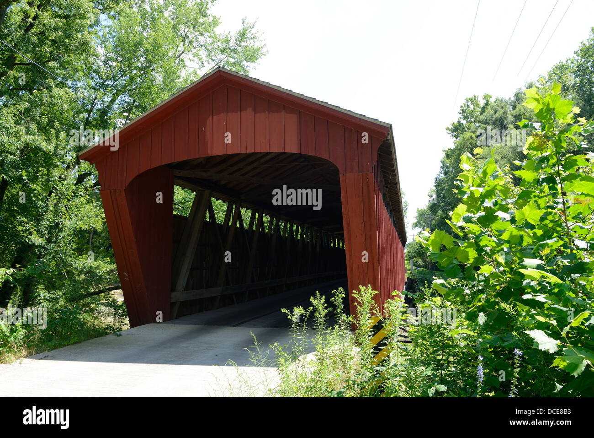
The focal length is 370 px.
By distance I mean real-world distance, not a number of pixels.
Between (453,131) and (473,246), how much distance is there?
4244 cm

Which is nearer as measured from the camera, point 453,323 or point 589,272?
point 589,272

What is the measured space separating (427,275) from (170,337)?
26096mm

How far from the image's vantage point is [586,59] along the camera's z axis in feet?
104

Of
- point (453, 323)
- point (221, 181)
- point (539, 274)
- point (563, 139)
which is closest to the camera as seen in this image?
point (539, 274)

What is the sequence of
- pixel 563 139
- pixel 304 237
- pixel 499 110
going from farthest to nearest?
pixel 499 110
pixel 304 237
pixel 563 139

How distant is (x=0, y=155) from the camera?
32.6 ft

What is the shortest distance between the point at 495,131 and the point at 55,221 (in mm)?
33753

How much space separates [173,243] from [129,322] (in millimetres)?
1958

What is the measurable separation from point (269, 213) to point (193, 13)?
44.8 feet

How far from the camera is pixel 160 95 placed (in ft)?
53.5

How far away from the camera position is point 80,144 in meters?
12.8

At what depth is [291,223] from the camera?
16578 millimetres

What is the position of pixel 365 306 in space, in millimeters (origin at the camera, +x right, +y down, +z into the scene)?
(603, 766, 3271)

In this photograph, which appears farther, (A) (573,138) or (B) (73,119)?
(B) (73,119)

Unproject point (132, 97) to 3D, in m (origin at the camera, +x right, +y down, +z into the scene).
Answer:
(-6.77, -4.98, 15.34)

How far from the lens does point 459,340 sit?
2811 mm

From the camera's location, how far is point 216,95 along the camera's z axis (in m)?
7.01

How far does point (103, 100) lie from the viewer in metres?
14.8

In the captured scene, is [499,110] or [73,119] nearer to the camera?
[73,119]

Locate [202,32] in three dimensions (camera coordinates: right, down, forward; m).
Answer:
(-5.40, -10.62, 21.25)

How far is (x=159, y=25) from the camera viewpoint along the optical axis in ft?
52.4

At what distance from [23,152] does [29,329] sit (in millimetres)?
7534
